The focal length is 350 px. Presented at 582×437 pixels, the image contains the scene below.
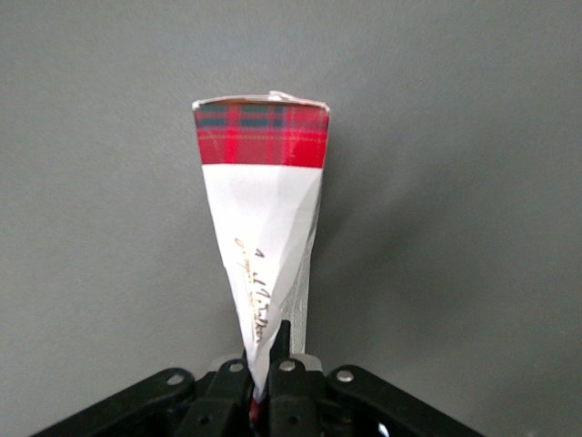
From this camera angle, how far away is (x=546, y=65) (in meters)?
0.213

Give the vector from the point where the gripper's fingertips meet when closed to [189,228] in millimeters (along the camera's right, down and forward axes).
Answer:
(-57, -49, 72)

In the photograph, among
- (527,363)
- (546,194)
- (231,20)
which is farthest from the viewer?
(527,363)

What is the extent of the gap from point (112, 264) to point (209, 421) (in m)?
0.189

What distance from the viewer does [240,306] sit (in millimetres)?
123

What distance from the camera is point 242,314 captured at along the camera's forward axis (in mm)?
123

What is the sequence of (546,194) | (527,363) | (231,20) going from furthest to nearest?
(527,363)
(546,194)
(231,20)

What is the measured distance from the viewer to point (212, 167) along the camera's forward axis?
12.2cm

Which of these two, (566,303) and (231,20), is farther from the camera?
(566,303)

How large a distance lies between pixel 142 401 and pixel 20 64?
0.736 ft

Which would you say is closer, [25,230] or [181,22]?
[181,22]

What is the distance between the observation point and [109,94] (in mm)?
218

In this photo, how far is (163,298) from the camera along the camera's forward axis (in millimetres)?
245

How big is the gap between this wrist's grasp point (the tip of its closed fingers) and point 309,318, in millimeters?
89

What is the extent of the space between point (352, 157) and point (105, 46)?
165mm

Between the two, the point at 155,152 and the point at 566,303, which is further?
the point at 566,303

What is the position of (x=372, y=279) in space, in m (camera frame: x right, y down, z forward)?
(0.054, 0.038, 0.242)

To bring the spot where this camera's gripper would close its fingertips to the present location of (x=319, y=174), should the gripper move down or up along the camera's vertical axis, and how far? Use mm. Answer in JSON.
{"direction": "up", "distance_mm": 69}

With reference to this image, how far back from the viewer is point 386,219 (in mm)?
233

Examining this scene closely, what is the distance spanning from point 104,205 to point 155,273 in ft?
0.184

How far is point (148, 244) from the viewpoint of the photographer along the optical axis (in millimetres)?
237

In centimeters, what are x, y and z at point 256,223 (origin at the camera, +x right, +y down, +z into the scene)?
(-1.3, 0.0, 12.1)

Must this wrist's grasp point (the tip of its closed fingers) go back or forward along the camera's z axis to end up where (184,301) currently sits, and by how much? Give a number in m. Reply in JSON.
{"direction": "forward", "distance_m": 0.082}

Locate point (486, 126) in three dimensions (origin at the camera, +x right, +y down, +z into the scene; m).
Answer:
(0.121, -0.061, 0.220)

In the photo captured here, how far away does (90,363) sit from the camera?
25.6 centimetres

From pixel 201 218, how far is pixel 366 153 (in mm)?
115

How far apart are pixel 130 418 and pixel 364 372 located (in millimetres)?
68
